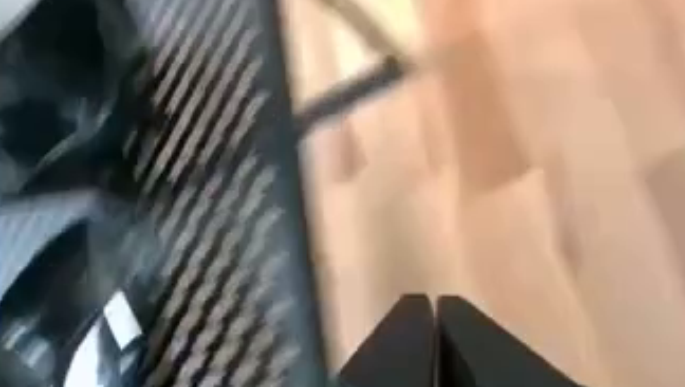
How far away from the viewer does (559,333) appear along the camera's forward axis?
307 mm

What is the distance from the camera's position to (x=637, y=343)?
0.940ft

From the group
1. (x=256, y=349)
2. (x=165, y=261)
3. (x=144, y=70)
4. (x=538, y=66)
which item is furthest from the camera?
(x=538, y=66)

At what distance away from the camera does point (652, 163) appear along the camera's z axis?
0.31 metres

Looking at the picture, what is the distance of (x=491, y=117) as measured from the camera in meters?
0.36

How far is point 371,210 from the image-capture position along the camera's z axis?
0.39 metres

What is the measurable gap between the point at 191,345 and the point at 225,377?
21 millimetres

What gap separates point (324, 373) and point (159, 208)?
105 millimetres

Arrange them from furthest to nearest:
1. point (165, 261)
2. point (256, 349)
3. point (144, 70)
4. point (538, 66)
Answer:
point (538, 66)
point (144, 70)
point (165, 261)
point (256, 349)

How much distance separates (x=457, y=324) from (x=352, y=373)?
0.073 ft

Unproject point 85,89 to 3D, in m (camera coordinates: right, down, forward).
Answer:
(-0.114, -0.046, 0.313)

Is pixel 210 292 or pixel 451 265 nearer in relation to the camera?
pixel 210 292

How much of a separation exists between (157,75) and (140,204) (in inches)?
2.34

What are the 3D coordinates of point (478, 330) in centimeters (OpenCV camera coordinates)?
(1.8, 1.8, 9.1)

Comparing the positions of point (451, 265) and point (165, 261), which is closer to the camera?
point (165, 261)

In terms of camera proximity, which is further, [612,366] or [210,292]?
[612,366]

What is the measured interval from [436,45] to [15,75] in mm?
219

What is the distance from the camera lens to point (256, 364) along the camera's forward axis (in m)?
0.23

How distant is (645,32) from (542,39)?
2.08 inches

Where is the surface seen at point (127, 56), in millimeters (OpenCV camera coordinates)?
(-91, -58, 297)

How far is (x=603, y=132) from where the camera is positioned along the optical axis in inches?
12.75

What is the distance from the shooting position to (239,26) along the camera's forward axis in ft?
0.93

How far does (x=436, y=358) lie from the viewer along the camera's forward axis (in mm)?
86
